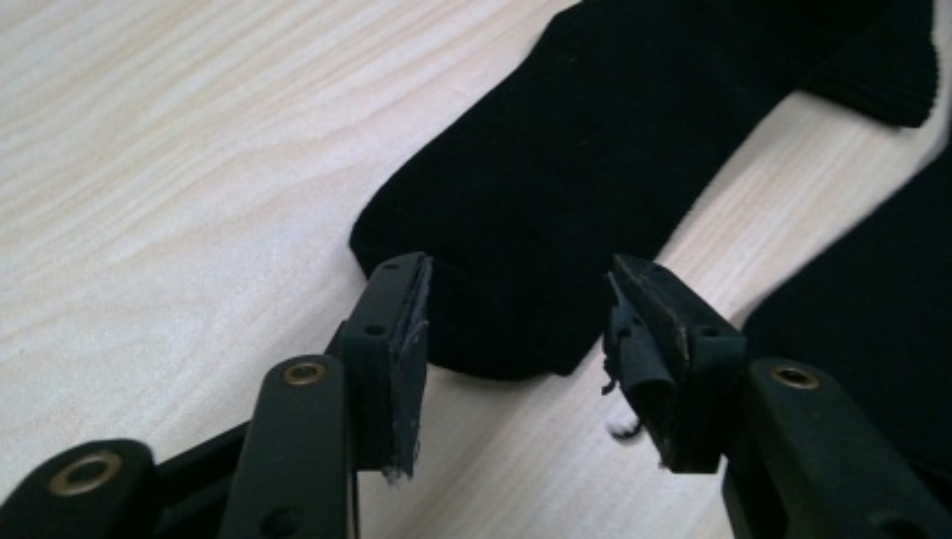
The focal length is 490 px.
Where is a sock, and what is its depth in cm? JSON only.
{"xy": [557, 183], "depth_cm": 14.3}
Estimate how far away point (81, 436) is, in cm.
11.4
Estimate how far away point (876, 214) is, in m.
0.16
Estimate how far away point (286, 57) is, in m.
0.15
